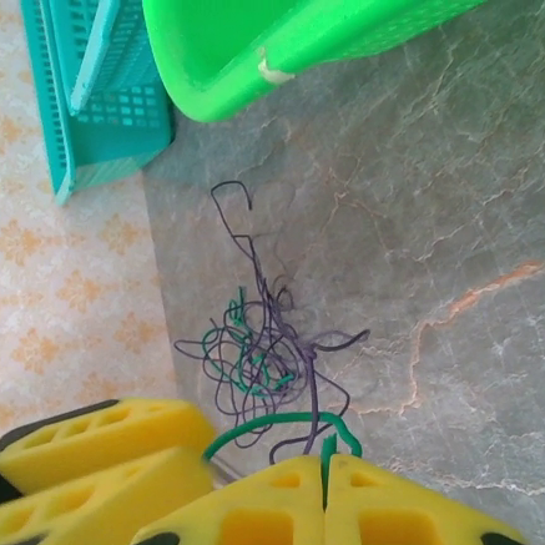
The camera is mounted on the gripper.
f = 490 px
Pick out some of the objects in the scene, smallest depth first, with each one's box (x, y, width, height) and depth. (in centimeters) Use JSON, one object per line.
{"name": "green plastic basket", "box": [143, 0, 340, 121], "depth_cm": 20.8}
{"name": "teal plastic basket", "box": [49, 0, 111, 113], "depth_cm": 26.3}
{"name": "teal plastic basket", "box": [21, 0, 151, 205], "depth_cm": 45.6}

